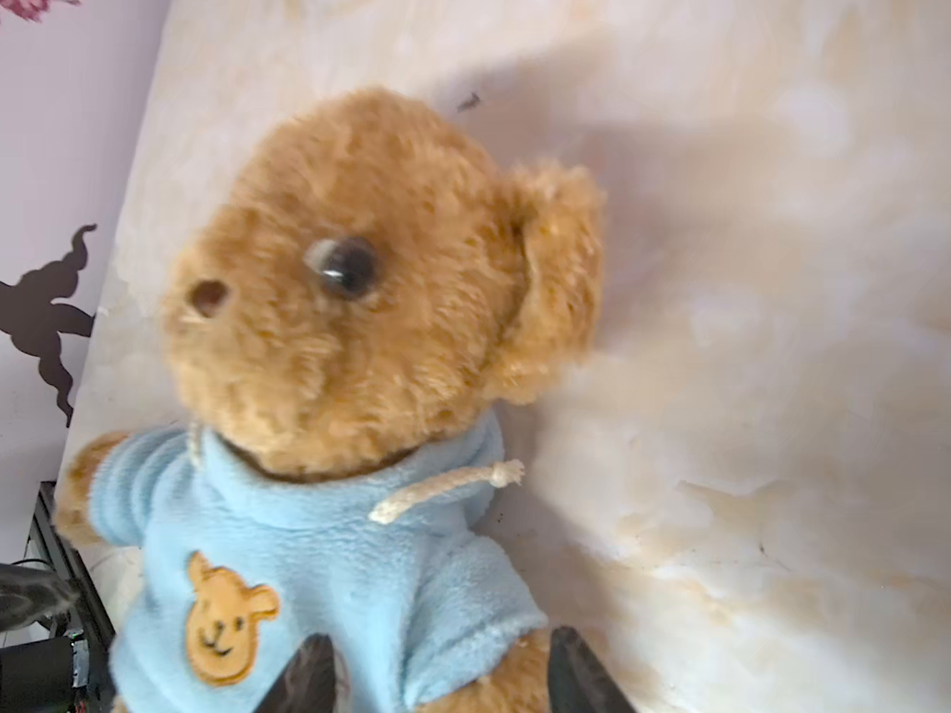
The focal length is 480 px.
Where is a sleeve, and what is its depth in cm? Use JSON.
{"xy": [474, 612], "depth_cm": 14.0}
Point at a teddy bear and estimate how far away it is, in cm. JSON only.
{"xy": [383, 291], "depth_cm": 12.9}
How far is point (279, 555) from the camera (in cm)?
14.2
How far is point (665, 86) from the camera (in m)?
0.171
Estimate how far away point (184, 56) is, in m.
0.513
